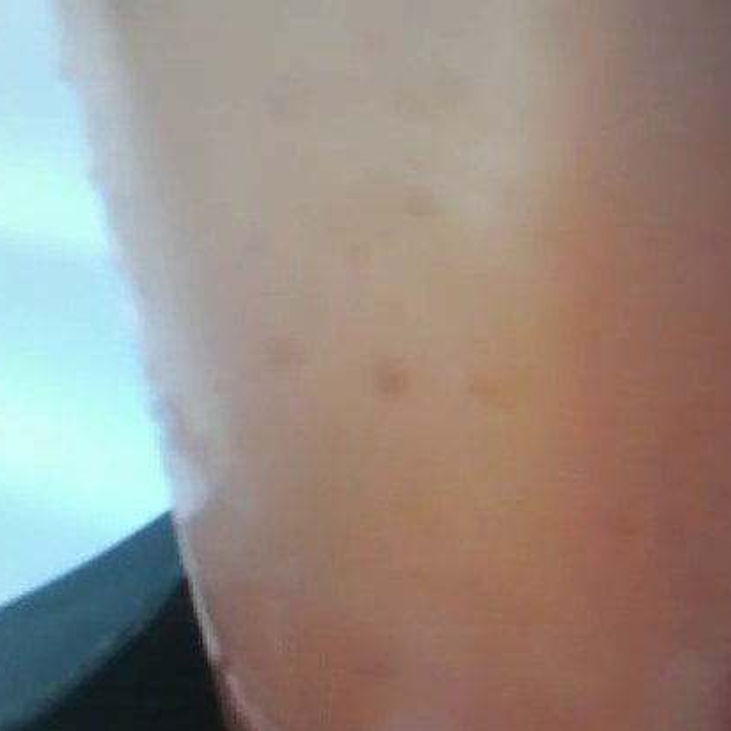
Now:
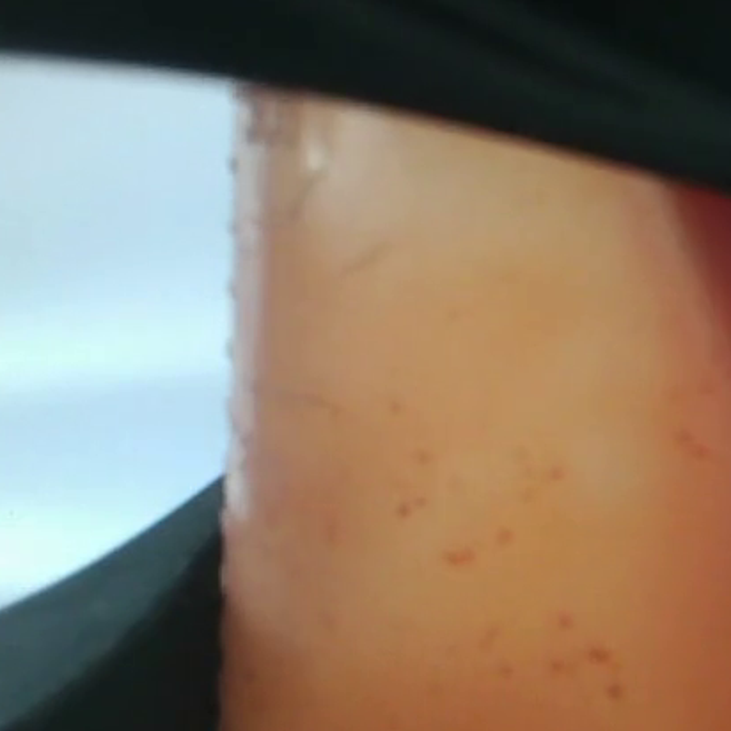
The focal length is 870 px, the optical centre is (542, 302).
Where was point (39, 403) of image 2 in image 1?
out of view
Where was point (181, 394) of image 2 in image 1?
[87, 260]
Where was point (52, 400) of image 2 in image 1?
out of view
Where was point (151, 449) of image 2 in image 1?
[37, 306]
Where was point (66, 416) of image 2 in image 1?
out of view
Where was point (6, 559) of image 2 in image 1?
out of view
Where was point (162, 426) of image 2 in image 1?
[56, 286]
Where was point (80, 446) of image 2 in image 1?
out of view
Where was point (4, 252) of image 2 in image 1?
out of view
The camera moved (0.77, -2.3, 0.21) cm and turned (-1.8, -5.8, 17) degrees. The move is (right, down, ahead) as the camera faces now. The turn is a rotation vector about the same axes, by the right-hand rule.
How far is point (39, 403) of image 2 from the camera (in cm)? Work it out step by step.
Match in image 1: out of view, so can't triangulate
Estimated depth ≈ 47.7 cm
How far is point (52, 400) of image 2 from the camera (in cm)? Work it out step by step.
Match in image 1: out of view, so can't triangulate
Estimated depth ≈ 47.6 cm
